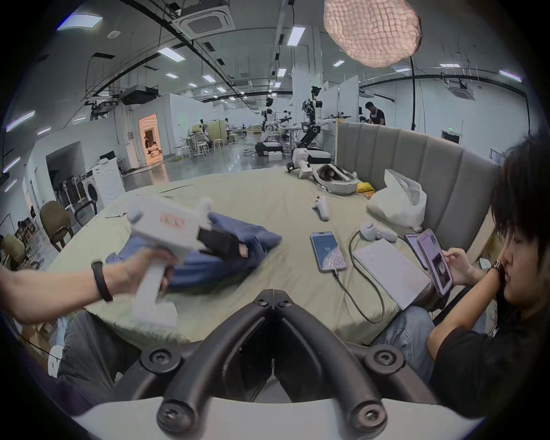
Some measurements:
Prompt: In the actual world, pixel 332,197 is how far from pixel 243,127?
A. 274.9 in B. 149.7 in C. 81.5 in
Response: A

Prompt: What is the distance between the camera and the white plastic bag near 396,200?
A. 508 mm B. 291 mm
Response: A

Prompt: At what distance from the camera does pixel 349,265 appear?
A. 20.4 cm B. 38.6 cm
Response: B

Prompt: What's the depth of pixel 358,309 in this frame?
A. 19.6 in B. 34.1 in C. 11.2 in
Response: C

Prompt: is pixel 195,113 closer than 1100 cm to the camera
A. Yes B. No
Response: A

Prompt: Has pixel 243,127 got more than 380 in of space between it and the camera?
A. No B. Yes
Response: A

